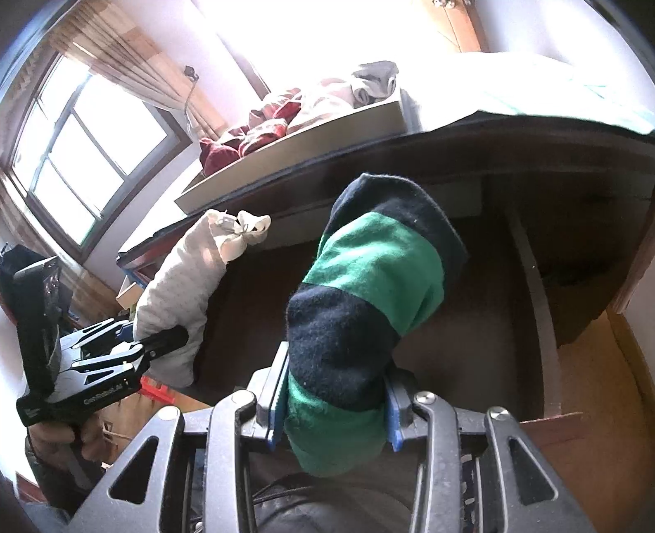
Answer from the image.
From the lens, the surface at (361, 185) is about 4.2 inches away.
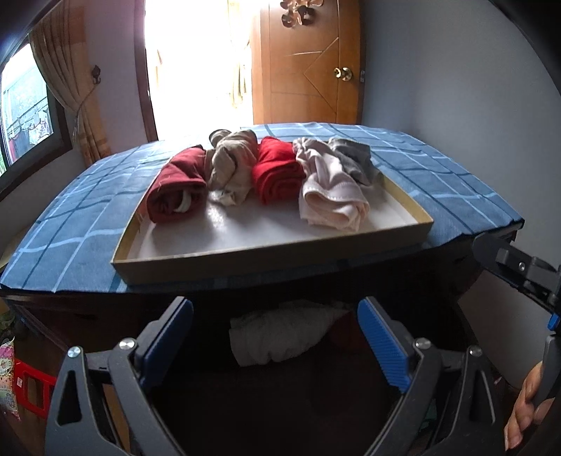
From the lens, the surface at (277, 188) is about 9.4 inches away.
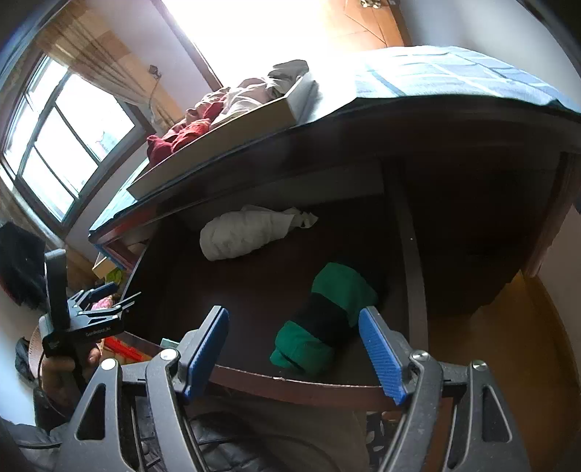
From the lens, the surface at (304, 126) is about 7.5 inches away.
